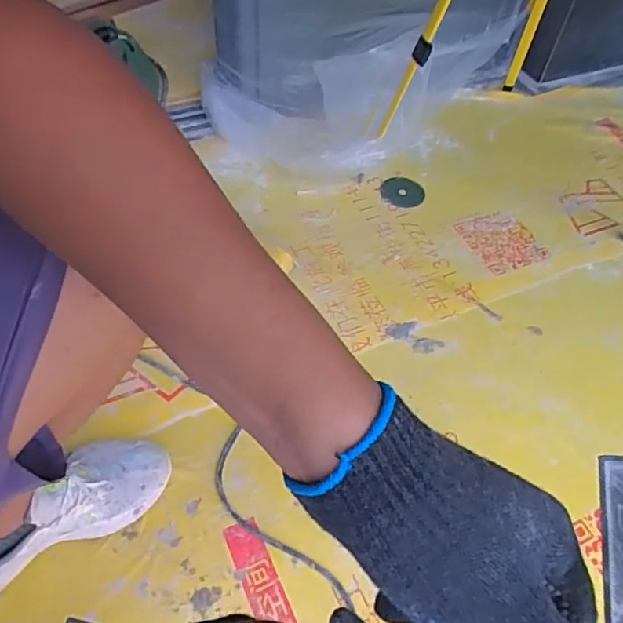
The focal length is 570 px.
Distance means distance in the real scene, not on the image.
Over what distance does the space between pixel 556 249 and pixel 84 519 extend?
2.935 ft

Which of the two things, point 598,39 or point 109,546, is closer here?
point 109,546

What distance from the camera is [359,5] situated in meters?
1.048

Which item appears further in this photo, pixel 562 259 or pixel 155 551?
pixel 562 259

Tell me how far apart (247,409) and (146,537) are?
0.570 meters

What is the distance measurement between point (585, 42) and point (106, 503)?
137.2cm

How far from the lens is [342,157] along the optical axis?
3.459 ft

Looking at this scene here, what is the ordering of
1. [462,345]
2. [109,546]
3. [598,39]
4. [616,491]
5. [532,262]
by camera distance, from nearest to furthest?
[616,491], [109,546], [462,345], [532,262], [598,39]

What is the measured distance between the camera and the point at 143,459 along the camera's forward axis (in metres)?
0.732

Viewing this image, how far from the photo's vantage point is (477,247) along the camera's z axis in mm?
1037

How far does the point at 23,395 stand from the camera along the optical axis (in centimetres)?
36.0

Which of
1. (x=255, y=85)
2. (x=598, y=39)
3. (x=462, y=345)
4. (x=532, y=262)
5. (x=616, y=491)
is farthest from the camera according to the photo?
(x=598, y=39)

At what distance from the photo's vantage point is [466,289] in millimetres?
972

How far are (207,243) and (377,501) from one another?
0.120 metres

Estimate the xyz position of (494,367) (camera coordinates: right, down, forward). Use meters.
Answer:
(0.296, 0.091, 0.915)

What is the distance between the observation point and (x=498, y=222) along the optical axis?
3.530 feet

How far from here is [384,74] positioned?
0.999 meters

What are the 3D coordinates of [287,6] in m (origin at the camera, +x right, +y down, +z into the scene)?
(-0.043, -0.546, 1.012)

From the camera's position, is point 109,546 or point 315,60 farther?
point 315,60

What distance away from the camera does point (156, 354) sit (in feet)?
2.870

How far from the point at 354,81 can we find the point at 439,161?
25.5cm

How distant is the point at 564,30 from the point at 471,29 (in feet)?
0.700

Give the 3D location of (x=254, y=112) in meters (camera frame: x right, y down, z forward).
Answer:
(-0.119, -0.418, 1.187)
